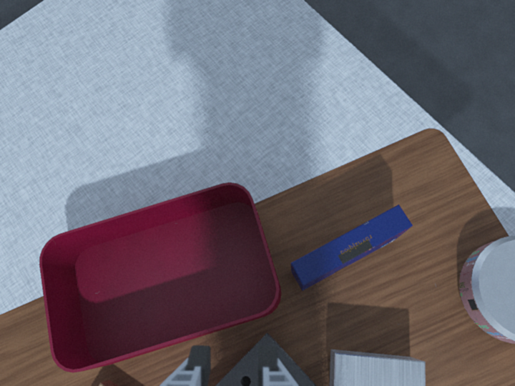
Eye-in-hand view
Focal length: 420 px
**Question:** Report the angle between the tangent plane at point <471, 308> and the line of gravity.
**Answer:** About 0 degrees.

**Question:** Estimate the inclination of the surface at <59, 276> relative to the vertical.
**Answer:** About 0 degrees.

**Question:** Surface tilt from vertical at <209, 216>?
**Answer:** About 90 degrees.

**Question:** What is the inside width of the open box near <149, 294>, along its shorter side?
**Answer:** About 4.2 in.

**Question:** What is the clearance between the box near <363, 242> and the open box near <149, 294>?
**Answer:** About 0.5 in.

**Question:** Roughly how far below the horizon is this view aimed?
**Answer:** About 73 degrees.

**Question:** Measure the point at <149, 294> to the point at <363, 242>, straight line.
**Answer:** About 7.8 in.

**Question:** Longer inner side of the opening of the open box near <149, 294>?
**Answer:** About 7.0 in.

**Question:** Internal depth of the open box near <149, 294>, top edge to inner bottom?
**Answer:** About 2.2 in.

